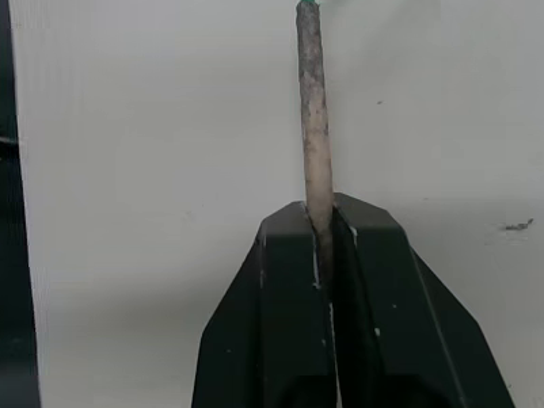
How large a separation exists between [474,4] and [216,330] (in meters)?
0.097

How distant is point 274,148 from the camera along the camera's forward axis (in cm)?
11.4

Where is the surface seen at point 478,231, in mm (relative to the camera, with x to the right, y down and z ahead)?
(43, 6, 111)

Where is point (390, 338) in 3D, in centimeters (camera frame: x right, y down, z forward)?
(1.4, 1.6, 6.3)

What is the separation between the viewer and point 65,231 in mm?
116

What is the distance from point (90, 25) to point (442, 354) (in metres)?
0.107

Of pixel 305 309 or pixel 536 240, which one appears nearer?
pixel 305 309

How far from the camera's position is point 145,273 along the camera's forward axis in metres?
0.113

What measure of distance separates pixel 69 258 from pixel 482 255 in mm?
87

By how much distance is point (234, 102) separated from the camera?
0.384ft

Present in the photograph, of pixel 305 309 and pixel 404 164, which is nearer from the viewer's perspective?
pixel 305 309

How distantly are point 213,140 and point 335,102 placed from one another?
0.028 metres

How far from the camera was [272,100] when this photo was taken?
116 millimetres

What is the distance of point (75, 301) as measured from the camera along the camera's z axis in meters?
0.113

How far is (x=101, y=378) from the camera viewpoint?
11.0 cm

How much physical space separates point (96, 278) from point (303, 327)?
65mm

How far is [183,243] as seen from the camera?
11.3 cm

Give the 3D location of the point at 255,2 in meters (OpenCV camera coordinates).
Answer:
(-0.004, -0.047, 0.121)

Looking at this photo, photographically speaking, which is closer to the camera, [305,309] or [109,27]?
[305,309]

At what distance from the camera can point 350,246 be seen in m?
0.076

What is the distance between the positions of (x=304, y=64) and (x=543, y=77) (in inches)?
2.16
